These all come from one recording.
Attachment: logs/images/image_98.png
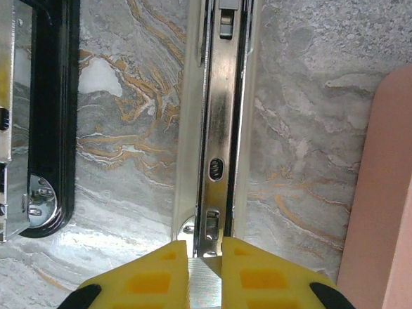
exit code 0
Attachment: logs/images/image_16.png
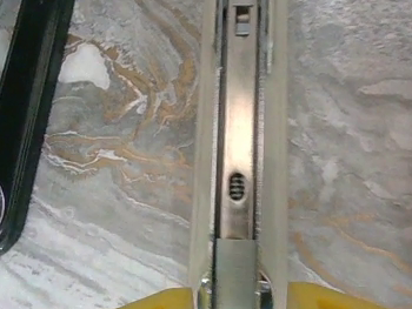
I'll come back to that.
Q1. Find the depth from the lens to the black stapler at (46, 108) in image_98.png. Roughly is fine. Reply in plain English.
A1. About 12 cm.

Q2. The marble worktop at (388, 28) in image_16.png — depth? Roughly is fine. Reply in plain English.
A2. About 17 cm.

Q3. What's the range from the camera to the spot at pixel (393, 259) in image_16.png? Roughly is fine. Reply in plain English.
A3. Estimated at 16 cm.

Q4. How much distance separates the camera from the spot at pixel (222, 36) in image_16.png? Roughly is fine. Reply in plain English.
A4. 15 cm or so.

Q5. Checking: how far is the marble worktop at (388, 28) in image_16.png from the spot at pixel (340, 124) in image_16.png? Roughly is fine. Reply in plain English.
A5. Looks like 4 cm.

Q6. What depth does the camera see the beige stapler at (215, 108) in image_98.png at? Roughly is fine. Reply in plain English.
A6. Estimated at 10 cm.

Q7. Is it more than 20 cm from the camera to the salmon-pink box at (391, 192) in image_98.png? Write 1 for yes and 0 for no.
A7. 0

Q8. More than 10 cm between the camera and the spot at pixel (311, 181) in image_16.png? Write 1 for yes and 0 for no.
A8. 1

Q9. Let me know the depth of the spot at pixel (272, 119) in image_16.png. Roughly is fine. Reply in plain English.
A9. That's 16 cm.

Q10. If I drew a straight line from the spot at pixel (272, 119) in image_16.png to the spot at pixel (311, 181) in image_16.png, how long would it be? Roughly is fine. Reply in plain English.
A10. Approximately 3 cm.

